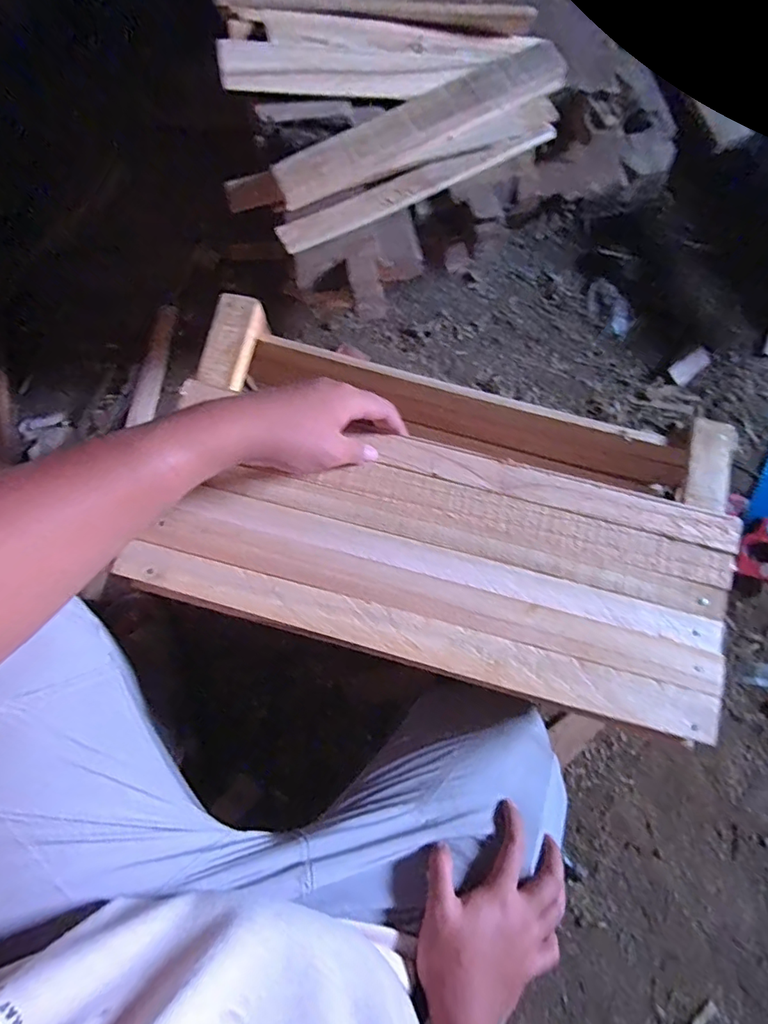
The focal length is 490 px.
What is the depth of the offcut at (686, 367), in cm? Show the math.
Endpoints: (672, 381), (707, 350)
Physical size ≈ 8.1 cm
Apparent size = √((707 - 672)² + (381 - 350)²) = 47 px
Distance = focal length × physical size / apparent size = 490 × 8.1 / 47 = 84.4 cm
